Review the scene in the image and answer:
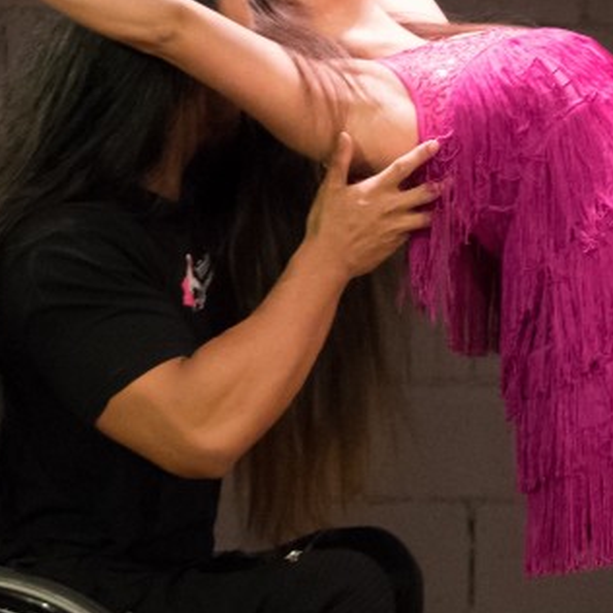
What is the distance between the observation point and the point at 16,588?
4284 millimetres

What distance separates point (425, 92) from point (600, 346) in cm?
30

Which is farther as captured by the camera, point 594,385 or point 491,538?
point 491,538

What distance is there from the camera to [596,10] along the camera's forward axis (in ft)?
28.2

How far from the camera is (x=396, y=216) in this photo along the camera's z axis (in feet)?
14.7

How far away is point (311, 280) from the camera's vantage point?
4452mm

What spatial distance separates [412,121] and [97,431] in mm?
395

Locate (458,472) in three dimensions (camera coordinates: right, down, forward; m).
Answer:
(0.25, 0.27, 8.52)

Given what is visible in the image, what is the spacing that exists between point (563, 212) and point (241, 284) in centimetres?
50

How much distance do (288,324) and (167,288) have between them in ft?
0.69

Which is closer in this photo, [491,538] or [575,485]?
[575,485]

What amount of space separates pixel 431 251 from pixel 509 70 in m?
0.18

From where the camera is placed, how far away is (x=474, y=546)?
8521 millimetres

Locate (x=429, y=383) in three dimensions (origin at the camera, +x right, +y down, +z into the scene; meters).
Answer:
(0.20, 0.13, 8.52)

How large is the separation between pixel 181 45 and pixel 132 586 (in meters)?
0.51

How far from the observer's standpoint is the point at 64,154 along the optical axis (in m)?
4.64

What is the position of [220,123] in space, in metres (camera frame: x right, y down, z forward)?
(-0.08, -0.17, 4.73)

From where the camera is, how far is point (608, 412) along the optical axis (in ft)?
14.5

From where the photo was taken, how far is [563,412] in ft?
14.6

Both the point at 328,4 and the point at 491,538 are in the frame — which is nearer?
the point at 328,4

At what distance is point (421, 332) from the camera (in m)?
8.52
